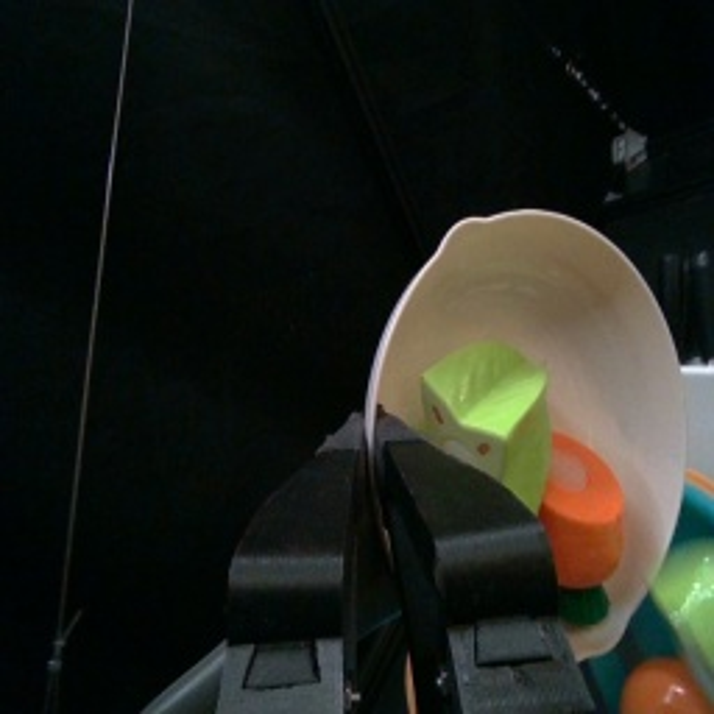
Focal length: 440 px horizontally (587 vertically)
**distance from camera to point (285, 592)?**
Point (285, 592) sits about 7.0 cm away.

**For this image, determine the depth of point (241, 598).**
7.0 cm, roughly.

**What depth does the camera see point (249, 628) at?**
6.9 cm.

